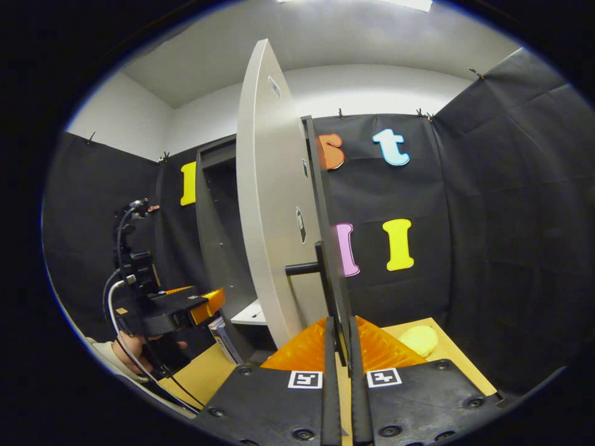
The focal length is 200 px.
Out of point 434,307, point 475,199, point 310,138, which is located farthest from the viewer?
point 434,307

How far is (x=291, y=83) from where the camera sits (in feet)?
3.600

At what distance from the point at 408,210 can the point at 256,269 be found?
89.9 cm

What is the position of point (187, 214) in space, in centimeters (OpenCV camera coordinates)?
(-64.5, -6.1, 102.8)

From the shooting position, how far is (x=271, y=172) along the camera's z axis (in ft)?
0.463

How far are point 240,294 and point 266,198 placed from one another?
520 millimetres

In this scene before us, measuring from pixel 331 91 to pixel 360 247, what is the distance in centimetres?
109.5

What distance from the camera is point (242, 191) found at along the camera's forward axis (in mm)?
110

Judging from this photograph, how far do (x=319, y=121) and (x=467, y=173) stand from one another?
0.779m

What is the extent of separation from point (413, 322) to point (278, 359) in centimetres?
84.8

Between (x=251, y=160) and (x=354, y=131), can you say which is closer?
(x=251, y=160)

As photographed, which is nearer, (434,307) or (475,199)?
(475,199)

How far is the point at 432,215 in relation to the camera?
789 millimetres

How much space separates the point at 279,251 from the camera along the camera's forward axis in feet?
0.414

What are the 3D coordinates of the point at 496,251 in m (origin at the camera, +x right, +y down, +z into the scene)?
(0.718, 0.119, 0.447)

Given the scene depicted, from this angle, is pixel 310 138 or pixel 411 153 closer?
pixel 310 138

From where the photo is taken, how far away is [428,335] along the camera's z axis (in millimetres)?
413

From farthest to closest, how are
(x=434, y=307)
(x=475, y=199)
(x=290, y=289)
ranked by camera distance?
(x=434, y=307) > (x=475, y=199) > (x=290, y=289)

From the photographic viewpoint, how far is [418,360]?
0.057m

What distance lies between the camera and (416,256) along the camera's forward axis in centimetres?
80.5

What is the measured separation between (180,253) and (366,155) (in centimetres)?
116.3

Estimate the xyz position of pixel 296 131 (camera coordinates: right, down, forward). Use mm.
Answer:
(-8, -175, 305)

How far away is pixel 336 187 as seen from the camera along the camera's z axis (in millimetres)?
887
